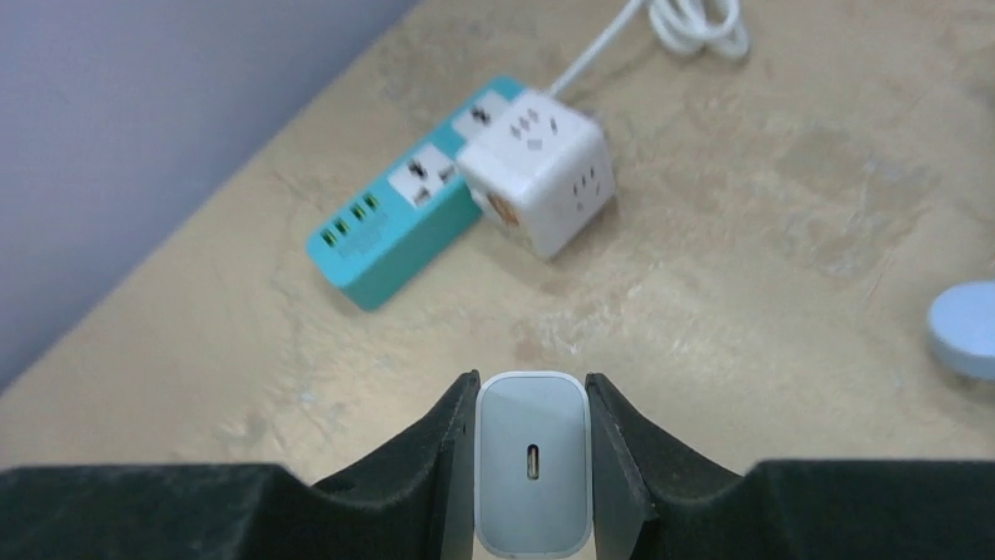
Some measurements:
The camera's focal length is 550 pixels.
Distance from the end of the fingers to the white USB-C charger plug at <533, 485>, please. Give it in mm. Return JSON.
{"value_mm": 31}
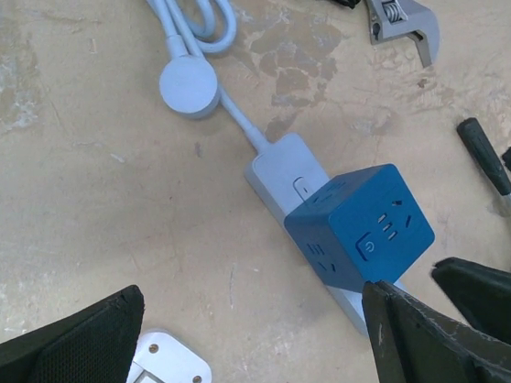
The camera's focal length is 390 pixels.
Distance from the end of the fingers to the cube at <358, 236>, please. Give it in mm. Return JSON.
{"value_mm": 92}
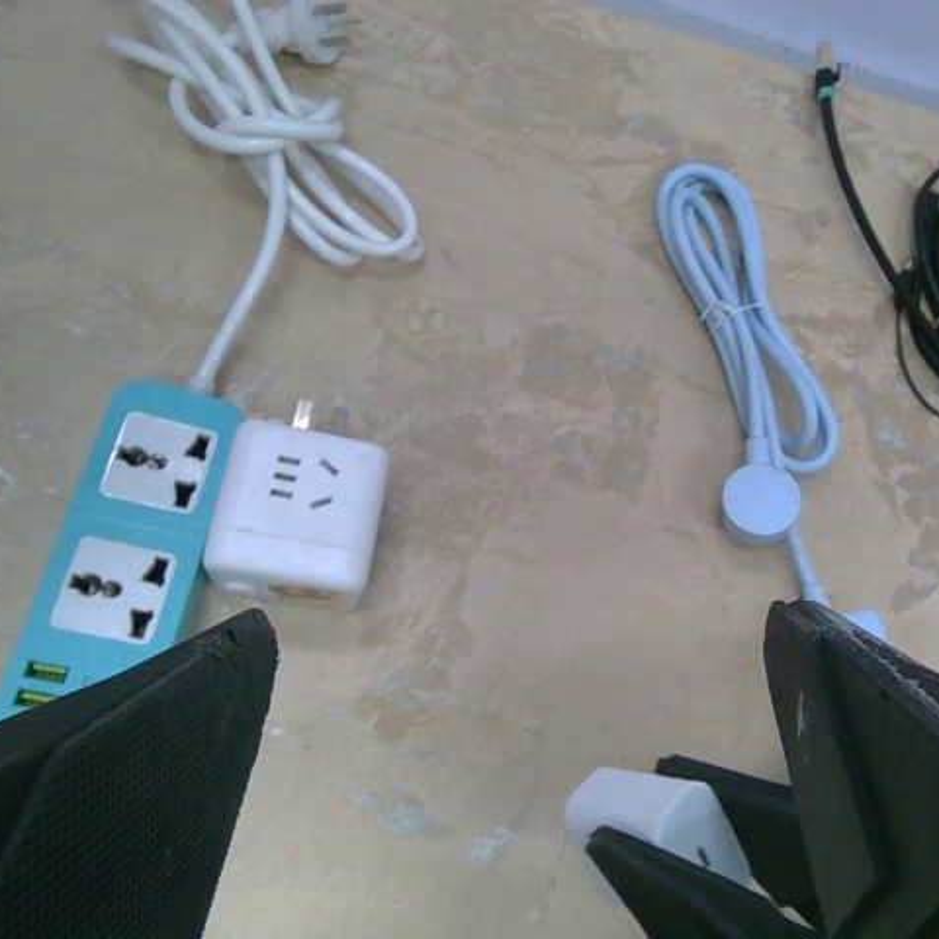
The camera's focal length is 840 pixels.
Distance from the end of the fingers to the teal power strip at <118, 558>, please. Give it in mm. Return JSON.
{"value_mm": 219}
